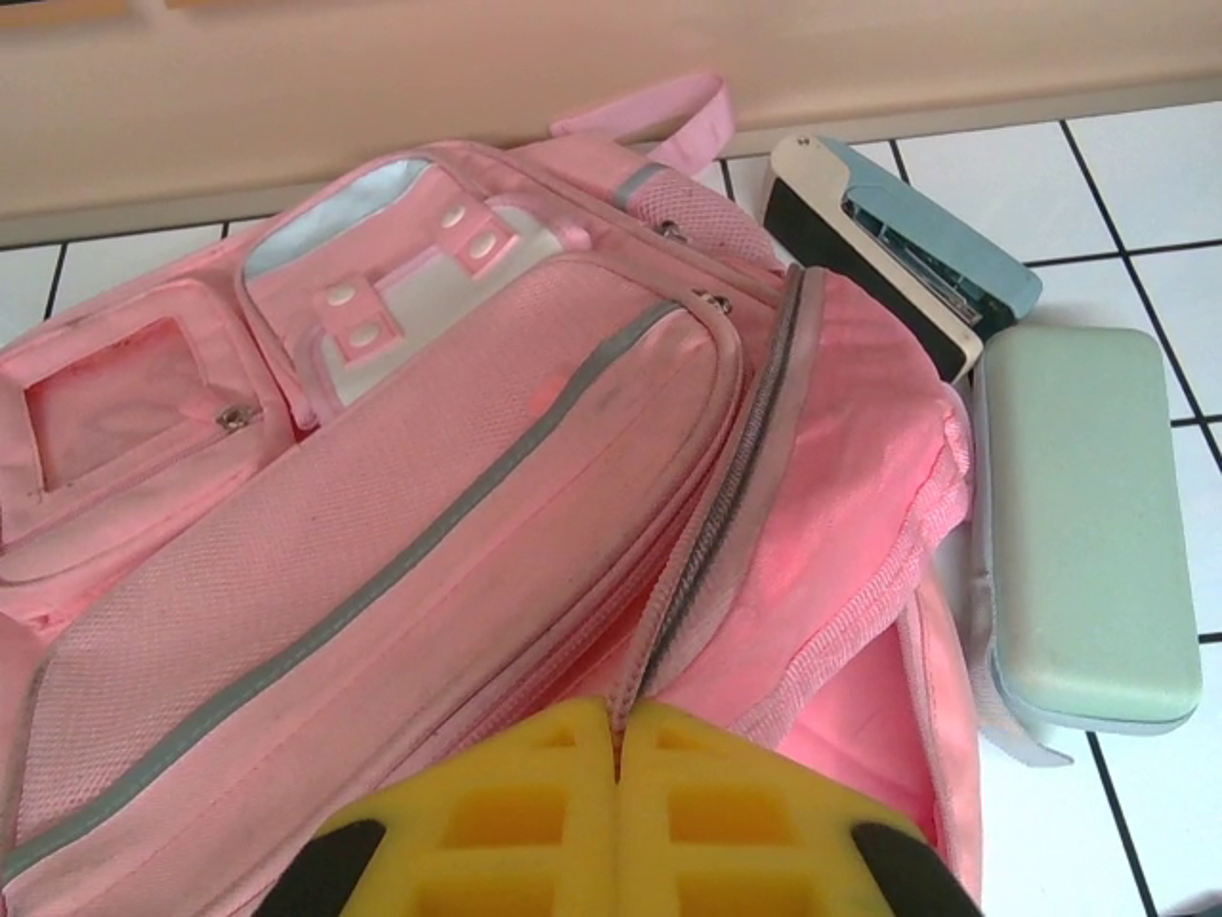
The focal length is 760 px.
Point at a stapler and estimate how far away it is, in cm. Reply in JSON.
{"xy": [846, 218], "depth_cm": 37.5}
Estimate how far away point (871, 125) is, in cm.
44.9
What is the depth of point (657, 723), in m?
0.084
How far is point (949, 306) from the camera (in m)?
0.357
